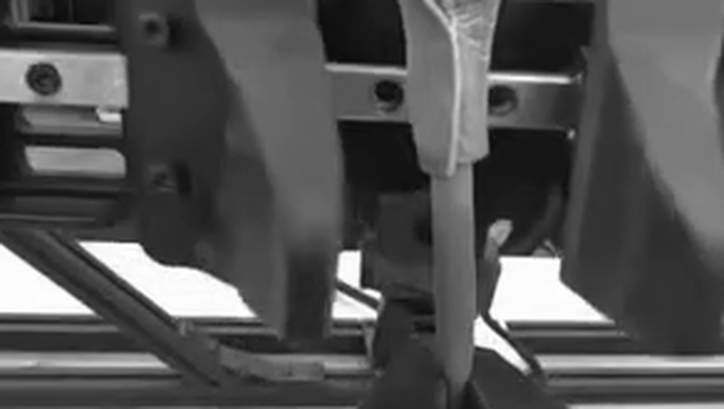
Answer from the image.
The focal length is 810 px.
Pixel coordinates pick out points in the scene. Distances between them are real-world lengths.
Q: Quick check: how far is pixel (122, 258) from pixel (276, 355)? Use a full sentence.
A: The Euclidean distance from pixel (122, 258) to pixel (276, 355) measures 17.1 cm.
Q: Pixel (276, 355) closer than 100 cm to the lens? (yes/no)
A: yes
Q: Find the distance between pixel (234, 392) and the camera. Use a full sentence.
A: Along the camera's viewing axis, pixel (234, 392) is 53.5 cm out.
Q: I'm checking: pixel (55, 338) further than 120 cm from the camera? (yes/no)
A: no
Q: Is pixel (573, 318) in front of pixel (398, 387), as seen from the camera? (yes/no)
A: no
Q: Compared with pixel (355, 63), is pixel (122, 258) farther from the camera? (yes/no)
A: yes
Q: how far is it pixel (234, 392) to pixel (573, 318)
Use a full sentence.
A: Pixel (573, 318) lies at a distance from pixel (234, 392) of about 29.4 cm.
